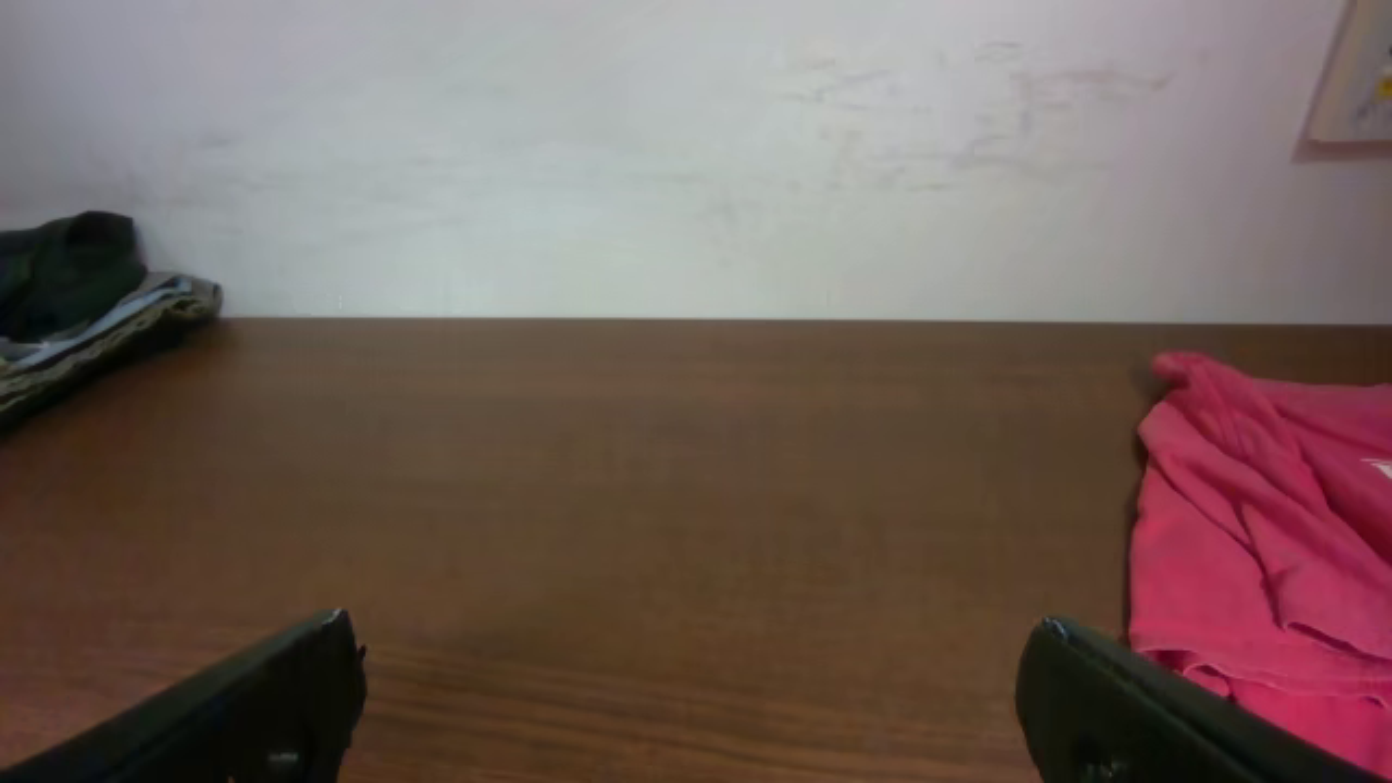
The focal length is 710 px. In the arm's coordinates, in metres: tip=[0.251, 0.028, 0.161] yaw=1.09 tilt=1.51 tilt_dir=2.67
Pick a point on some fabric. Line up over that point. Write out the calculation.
Fabric: pixel (1264, 525)
Going straight down, the gripper lands: below the picture
Offset right in the picture ≈ 0.270 m
Offset up in the picture ≈ 0.206 m
Picture right, in the arm's axes = (cos(yaw), sin(yaw)) = (cos(1.09), sin(1.09)) = (0.462, 0.887)
Picture up, in the arm's axes = (-sin(yaw), cos(yaw)) = (-0.887, 0.462)
Move = offset right × picture right + offset up × picture up = 0.270 × (0.462, 0.887) + 0.206 × (-0.887, 0.462) = (-0.058, 0.335) m
Goal = tip + move = (0.251, 0.028) + (-0.058, 0.335) = (0.193, 0.363) m
Distance to move = √((-0.058)² + 0.335²) = 0.340 m
Lined up before the move (within 0.02 m)? 0.340 ≥ 0.02, so no
